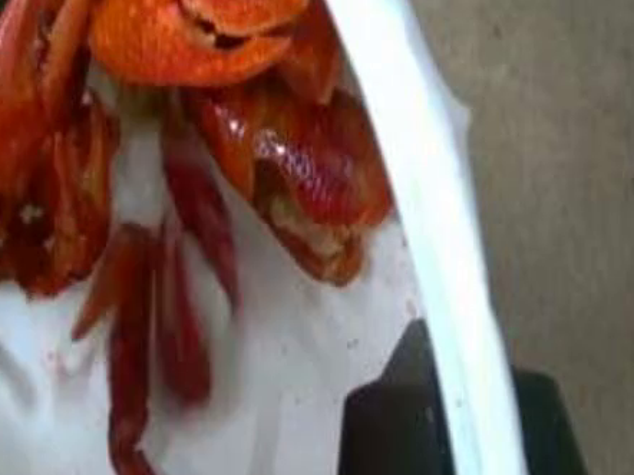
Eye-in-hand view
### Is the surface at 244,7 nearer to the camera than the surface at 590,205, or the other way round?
Looking at the surface at 590,205 and the surface at 244,7, the camera sits closer to the surface at 244,7.

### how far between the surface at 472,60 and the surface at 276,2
distance from the surface at 472,60 to the surface at 276,2 is roughly 59.1 cm

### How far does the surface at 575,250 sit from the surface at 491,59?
The distance of the surface at 491,59 from the surface at 575,250 is about 16.9 cm.

